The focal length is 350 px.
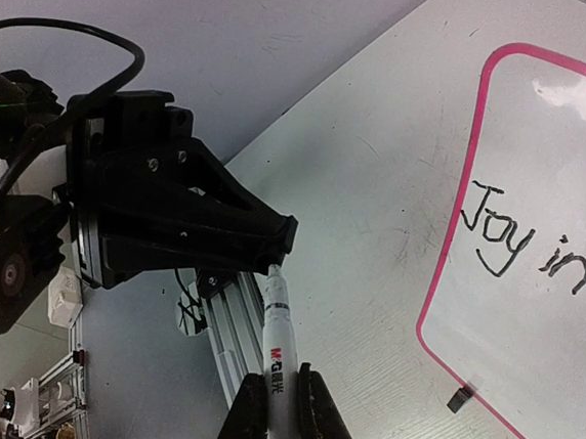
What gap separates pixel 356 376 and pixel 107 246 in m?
0.318

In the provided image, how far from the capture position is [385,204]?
1.447 ft

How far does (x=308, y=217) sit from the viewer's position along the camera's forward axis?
505mm

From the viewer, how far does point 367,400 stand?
1.144ft

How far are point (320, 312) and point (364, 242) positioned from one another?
0.342 ft

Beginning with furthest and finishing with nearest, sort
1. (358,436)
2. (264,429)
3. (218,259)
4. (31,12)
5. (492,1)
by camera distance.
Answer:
(492,1), (31,12), (358,436), (218,259), (264,429)

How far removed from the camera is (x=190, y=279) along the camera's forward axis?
582mm

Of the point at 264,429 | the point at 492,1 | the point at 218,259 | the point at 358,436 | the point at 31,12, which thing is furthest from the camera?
the point at 492,1

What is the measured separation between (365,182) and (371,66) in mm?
237

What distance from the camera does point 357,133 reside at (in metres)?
0.519

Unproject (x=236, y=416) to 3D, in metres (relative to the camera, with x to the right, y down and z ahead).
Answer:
(-0.012, 0.044, 0.070)

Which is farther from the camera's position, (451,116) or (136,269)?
(451,116)

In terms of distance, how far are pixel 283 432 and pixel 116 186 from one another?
11.2 cm

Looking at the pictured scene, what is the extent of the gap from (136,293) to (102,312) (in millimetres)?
150

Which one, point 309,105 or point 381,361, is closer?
point 381,361

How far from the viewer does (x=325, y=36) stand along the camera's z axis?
586mm

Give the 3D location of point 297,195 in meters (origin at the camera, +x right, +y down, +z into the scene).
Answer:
(0.007, -0.036, 0.536)

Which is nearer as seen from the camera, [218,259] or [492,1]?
[218,259]

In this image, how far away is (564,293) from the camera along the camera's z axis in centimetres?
16.6

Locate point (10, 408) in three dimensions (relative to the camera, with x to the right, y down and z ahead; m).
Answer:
(-0.765, 0.527, 0.649)

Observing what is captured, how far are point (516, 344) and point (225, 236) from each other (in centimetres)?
21.9

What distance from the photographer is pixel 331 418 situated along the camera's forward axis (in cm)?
6.9

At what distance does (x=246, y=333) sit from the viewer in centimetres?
46.6
